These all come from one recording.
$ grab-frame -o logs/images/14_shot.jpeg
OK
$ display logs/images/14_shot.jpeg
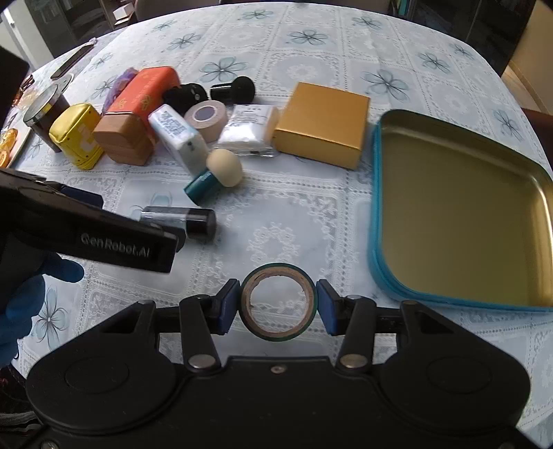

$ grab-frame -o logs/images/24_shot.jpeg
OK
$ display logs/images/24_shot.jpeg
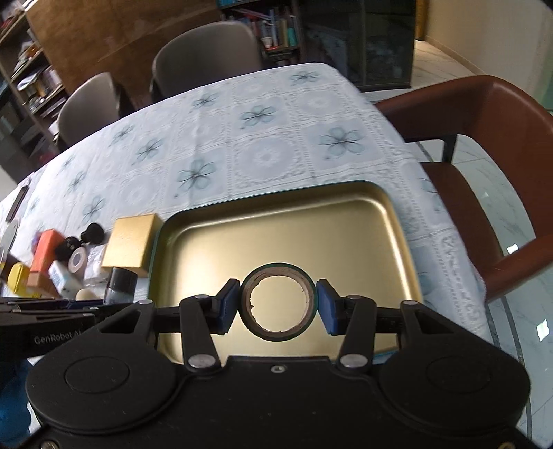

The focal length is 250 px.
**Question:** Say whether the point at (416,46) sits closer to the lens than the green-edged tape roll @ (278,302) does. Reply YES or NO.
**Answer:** NO

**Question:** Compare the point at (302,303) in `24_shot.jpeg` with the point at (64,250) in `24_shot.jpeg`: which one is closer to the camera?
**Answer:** The point at (302,303) in `24_shot.jpeg`

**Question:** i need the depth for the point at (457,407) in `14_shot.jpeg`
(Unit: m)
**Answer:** 0.034 metres

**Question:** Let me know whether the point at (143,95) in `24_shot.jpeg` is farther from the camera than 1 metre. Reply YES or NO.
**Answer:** YES

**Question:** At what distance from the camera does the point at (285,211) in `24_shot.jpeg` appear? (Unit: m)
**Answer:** 0.348 metres

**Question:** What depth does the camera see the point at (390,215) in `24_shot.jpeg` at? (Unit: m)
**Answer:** 0.299 metres

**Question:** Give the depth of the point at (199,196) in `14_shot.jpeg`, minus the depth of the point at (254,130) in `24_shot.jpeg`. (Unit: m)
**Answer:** -0.228 metres

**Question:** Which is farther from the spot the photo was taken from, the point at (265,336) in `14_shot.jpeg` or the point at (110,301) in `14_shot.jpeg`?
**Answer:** The point at (110,301) in `14_shot.jpeg`

